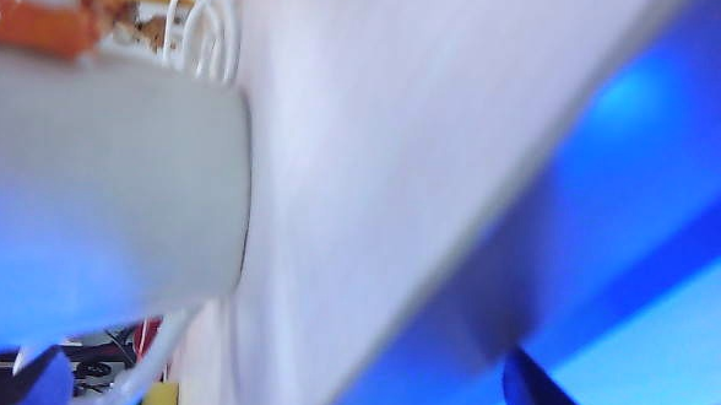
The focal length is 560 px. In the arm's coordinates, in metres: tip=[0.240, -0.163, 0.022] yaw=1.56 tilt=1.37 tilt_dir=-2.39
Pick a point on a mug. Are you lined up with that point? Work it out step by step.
Mug: at (92, 211)
Going straight down, the gripper lands at: (283, 352)
Error right in the picture ≈ -0.063 m
Error up in the picture ≈ 0.028 m
Picture right, in the arm's axes = (cos(yaw), sin(yaw)) = (cos(1.56), sin(1.56)) = (0.011, 1.000)
Picture up, in the arm's axes = (-sin(yaw), cos(yaw)) = (-1.000, 0.011)
Move = error right × picture right + error up × picture up = -0.063 × (0.011, 1.000) + 0.028 × (-1.000, 0.011) = (-0.029, -0.063) m
Target = tip + move = (0.240, -0.163) + (-0.029, -0.063) = (0.211, -0.226) m
Distance to move = √((-0.029)² + (-0.063)²) = 0.069 m
Lined up (within 0.02 m)? 0.069 ≥ 0.02, so no
